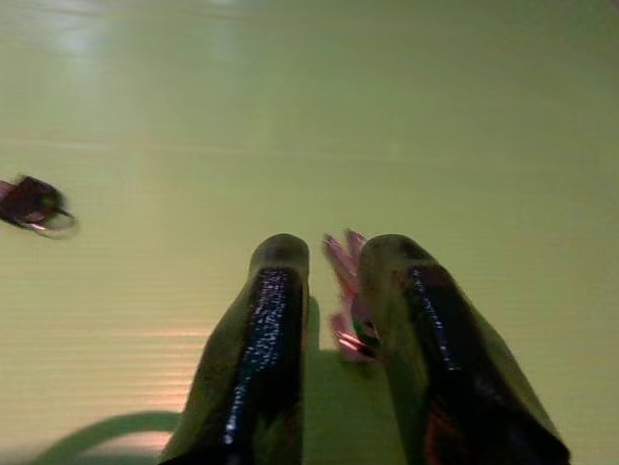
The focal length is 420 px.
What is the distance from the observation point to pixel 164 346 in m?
0.12

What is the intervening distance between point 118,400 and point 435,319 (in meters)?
0.09

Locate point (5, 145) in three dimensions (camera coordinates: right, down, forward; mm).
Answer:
(-119, -34, 158)

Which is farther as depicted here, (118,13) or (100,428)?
(118,13)

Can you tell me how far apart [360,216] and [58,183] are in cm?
11.3

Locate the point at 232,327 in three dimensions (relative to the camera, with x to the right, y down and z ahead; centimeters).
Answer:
(-1.3, 1.6, 6.7)

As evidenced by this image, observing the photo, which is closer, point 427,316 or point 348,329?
point 427,316

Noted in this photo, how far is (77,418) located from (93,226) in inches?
2.51

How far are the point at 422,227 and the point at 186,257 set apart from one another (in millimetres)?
88

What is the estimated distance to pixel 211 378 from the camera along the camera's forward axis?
0.200 ft

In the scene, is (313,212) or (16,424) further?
(313,212)

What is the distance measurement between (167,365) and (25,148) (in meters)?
0.11

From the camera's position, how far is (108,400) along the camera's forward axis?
0.11 meters

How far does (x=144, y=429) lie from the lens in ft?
0.36

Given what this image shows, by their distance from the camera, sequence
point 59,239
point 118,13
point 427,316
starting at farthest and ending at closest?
point 118,13
point 59,239
point 427,316

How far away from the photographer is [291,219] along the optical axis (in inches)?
6.03

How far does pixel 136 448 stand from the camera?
0.11 m

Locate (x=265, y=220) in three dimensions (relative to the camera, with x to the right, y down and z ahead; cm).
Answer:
(-1.7, -0.4, 15.2)

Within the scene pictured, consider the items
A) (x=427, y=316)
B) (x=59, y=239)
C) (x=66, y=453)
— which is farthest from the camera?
(x=59, y=239)

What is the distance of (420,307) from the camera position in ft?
0.23

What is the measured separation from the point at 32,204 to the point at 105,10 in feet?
0.46

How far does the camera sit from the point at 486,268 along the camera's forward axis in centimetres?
15.0

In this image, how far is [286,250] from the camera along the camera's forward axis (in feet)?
0.29
